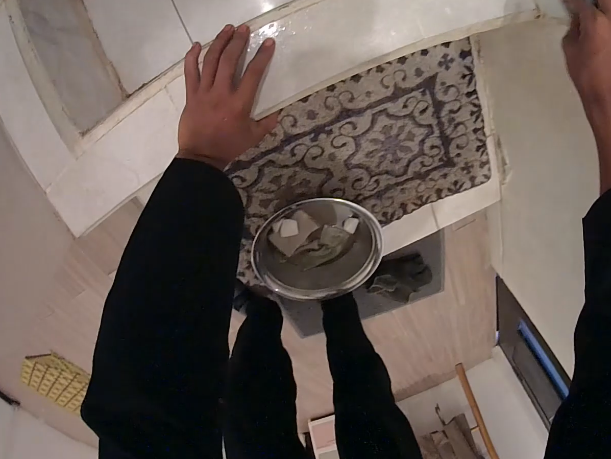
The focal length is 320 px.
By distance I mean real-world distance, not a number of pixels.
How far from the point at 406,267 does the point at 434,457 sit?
115.9 centimetres

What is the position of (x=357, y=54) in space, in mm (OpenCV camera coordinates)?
(52, -197, 312)

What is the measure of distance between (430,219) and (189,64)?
2.119 ft

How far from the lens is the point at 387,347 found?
4.152 feet

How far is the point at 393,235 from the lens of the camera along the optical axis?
0.752m

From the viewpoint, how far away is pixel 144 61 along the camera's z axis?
45.7 centimetres

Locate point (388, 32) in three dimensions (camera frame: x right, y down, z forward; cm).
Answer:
(8.6, -22.4, 29.8)

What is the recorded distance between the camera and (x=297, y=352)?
1245 millimetres

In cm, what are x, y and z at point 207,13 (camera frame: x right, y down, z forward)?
(-18.7, -35.9, 42.8)

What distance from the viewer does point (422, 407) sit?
1549 millimetres

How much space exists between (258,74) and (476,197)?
0.642 metres

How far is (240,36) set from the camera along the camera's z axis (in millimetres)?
284

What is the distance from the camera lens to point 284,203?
2.183 ft

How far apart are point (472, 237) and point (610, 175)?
2.726 feet

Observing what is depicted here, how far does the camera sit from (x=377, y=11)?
0.285 metres

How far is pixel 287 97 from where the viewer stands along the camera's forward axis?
0.337m
